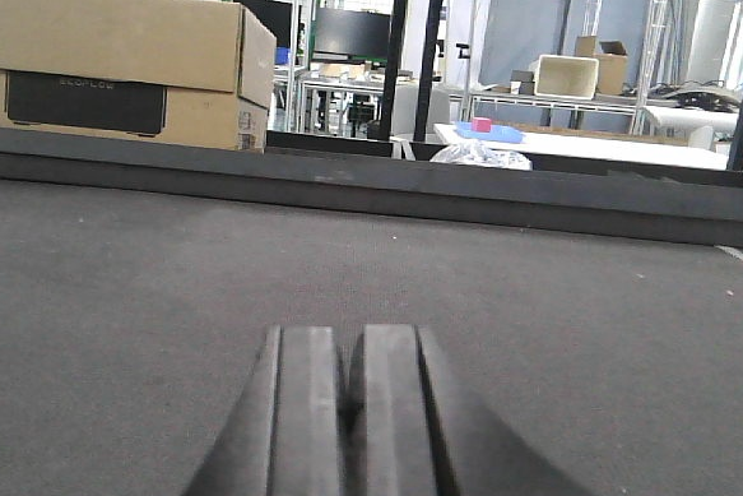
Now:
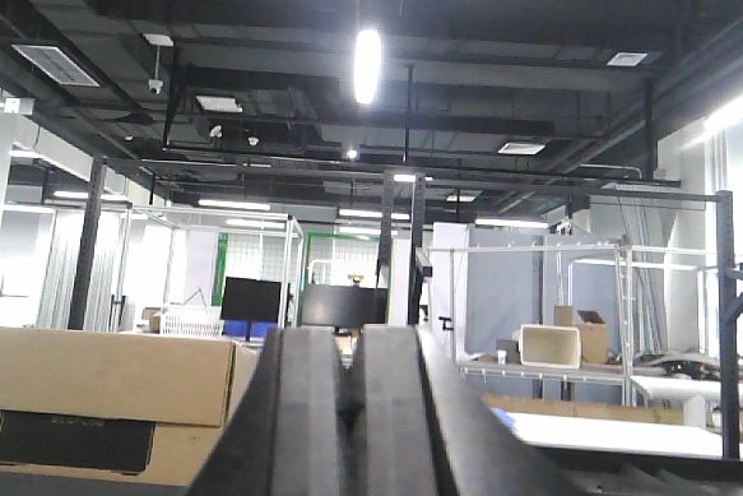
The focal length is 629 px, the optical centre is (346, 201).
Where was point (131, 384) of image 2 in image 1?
[137, 46]
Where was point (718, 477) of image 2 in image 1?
[717, 183]
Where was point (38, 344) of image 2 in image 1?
[32, 1]
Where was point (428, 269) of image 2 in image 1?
out of view
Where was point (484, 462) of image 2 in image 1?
on the gripper
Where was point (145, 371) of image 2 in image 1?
[151, 33]
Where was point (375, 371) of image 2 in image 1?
on the gripper
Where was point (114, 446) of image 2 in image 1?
[126, 109]
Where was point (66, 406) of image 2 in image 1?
[72, 67]
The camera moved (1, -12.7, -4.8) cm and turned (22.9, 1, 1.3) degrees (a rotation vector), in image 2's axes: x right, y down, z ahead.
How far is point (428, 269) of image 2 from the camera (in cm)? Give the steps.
Match in image 1: out of view, so can't triangulate
Depth ≈ 171.1 cm
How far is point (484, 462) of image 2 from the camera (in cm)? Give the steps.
Match in image 1: it moves with the camera, so can't triangulate
Depth ≈ 7.4 cm
